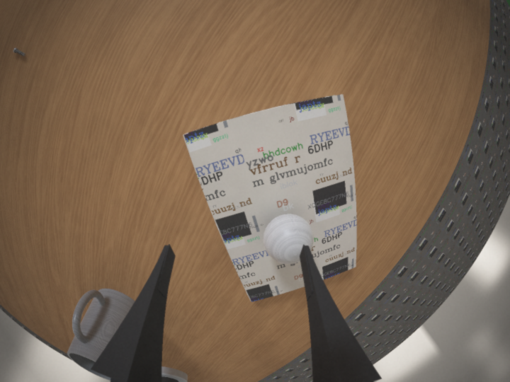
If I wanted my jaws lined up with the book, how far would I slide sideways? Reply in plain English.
To be in line with the book, the fingertips should slide 1.3 inches right.
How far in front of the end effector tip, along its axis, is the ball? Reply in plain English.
The forward distance from the fingertips along the approach axis to the ball is 1.0 inches.
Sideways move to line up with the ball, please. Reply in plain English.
Relative to the jaws, the side-to-side position of the ball is 1.4 inches right.
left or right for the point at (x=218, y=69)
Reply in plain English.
From the hand's current position, the point at (x=218, y=69) is to the left.
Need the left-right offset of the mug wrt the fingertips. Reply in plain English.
The horizontal offset in the image from the tool tip to the mug is 6.9 inches left.
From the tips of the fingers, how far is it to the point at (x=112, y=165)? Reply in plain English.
Straight-line range from the fingertips to the point at (x=112, y=165): 5.7 inches.
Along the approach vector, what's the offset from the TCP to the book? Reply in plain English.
Depth-wise, along the approach, the book lies in front of the fingers by 2.8 inches.
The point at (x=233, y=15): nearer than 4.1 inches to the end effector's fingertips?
no
